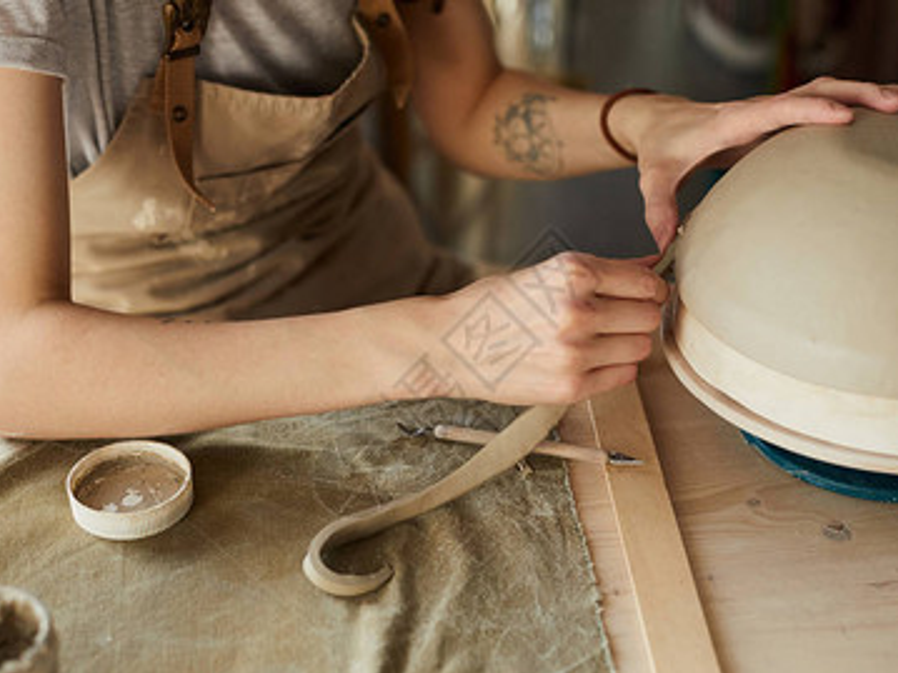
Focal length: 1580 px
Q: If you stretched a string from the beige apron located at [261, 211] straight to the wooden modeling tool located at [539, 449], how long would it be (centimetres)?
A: 32.6
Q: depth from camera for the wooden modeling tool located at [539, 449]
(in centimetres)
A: 92.0
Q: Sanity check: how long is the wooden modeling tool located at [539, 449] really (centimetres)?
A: 14.2
